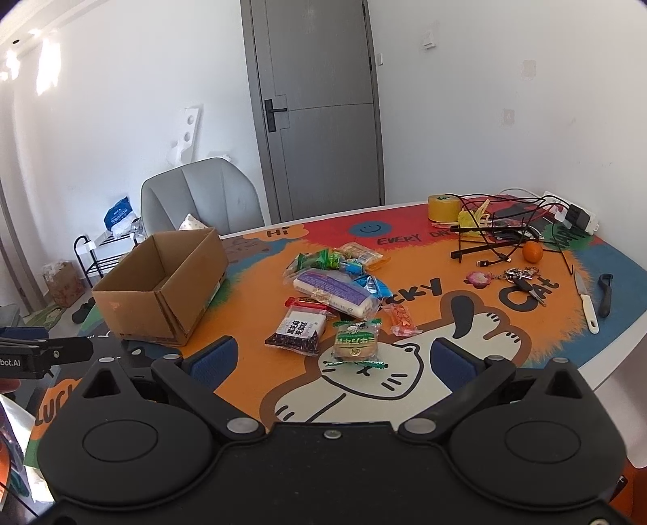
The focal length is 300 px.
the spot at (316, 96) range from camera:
1.829 metres
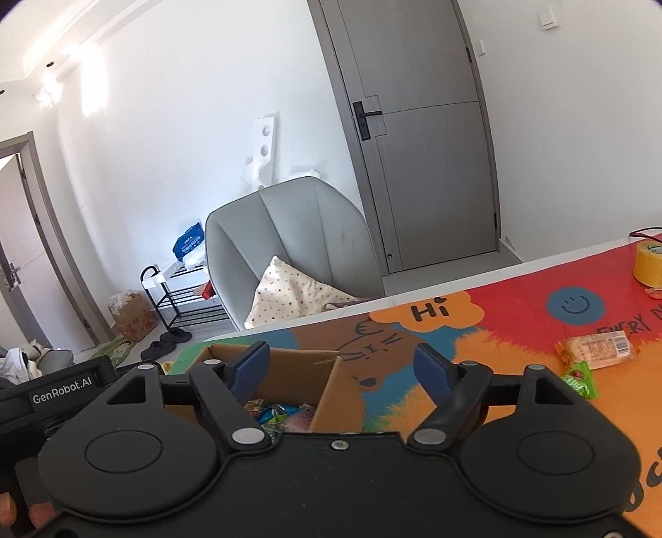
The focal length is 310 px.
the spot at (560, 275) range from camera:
0.403 metres
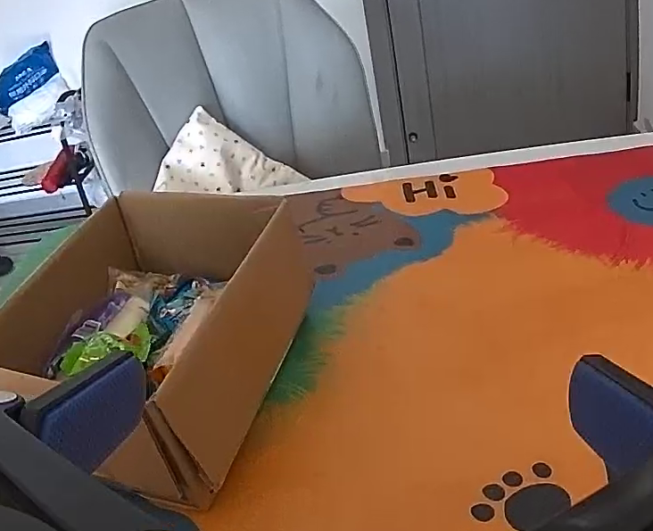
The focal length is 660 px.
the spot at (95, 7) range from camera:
1.959 metres
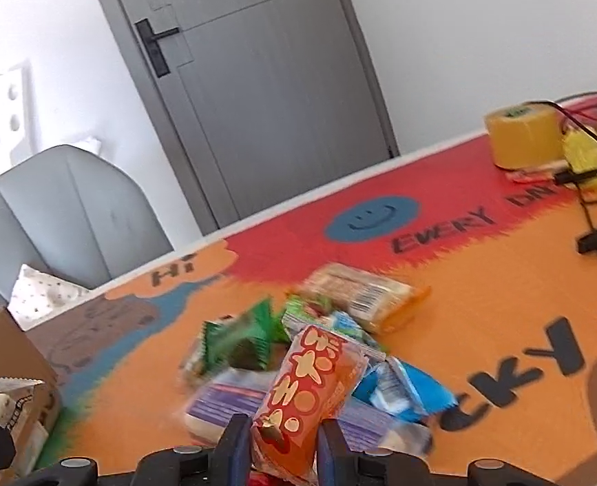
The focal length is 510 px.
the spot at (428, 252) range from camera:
0.404 metres
